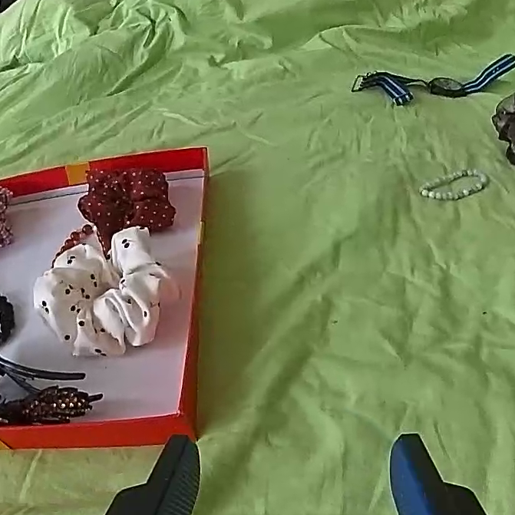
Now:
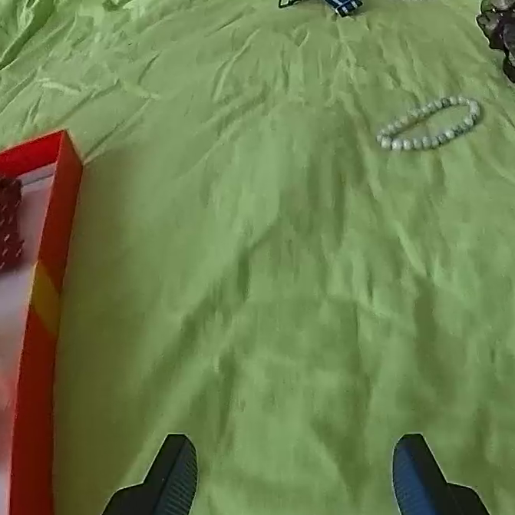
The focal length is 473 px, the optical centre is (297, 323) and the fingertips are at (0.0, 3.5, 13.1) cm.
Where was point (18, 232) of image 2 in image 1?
[172, 206]
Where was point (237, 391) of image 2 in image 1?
[331, 314]
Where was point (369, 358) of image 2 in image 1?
[412, 305]
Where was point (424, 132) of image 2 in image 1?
[449, 189]
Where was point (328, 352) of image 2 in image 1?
[386, 300]
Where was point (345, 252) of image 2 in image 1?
[398, 251]
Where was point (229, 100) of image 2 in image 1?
[319, 153]
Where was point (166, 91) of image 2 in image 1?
[273, 139]
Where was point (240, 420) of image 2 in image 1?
[334, 331]
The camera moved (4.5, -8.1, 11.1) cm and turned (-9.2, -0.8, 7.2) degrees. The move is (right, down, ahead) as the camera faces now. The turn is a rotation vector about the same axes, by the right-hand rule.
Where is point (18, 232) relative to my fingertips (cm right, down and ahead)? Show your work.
Same point in image 1: (172, 206)
Lens distortion: too large to triangulate
Depth ≈ 22.0 cm
Right of the camera ≈ -15.1 cm
Down from the camera ≈ -4.9 cm
Offset = (right, down, depth) - fingertips = (-15.1, -4.9, 22.0) - (0.0, 3.5, 13.1) = (-15.1, -8.4, 8.9) cm
Would closing now pinch that exact spot? no
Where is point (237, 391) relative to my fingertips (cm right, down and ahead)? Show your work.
Same point in image 1: (331, 314)
Lens distortion: small
Corrected for the turn = (331, 314) rotated by (9.2, 0.8, -7.2) degrees = (332, 233)
Parallax in y = 233 - 391 = -158 px
Pixels from centre = 233 - 323 = -90 px
Depth = (focal length * move down - pixels from centre * move ahead) / parallax = (473 * (-8.1) - (-90) * 11.1) / (-158) = (-3831.3 - (-999)) / (-158) = -2832.3 / (-158) = 17.9 cm
Right of the camera = (x - centre x) * depth / focal length = (237 - 297) * 17.9 / 473 = -2.3 cm
Down from the camera = (y - centre y) * depth / focal length = (391 - 323) * 17.9 / 473 = 2.6 cm
Offset = (right, down, depth) - fingertips = (-2.3, 2.6, 17.9) - (0.0, 3.5, 13.1) = (-2.3, -0.9, 4.8) cm
Would closing now pinch that exact spot? no
